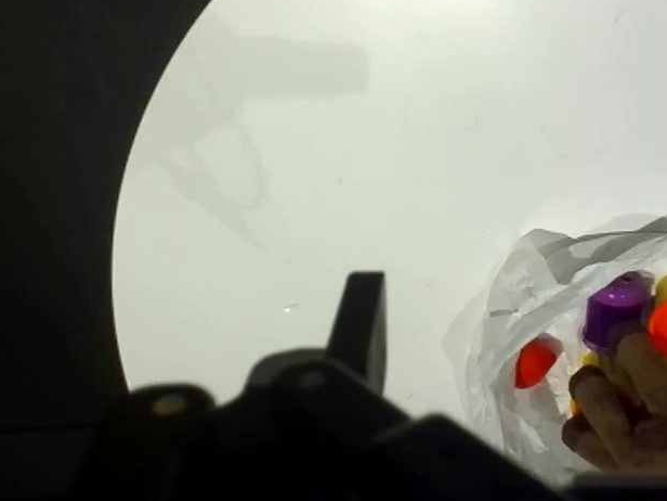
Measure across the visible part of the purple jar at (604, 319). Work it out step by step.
True span ≈ 7.2 cm
Edges: (584, 343), (643, 275)
Span in pixels = √((643 - 584)² + (343 - 275)²) = 90 px
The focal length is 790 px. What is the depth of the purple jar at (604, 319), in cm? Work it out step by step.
Distance = focal length × true span / span in pixels = 790 × 7.2 / 90 = 63.2 cm
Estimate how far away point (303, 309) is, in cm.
72.2
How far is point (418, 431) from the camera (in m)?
0.10
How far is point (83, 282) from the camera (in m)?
1.85
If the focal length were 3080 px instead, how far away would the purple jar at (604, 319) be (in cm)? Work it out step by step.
Distance = focal length × true span / span in pixels = 3080 × 7.2 / 90 = 246.4 cm
